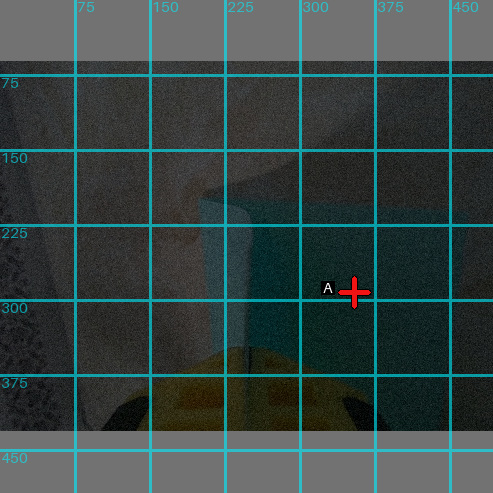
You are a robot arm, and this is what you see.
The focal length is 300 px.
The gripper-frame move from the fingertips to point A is 30 mm to the right, 24 mm up and 3 mm forward.
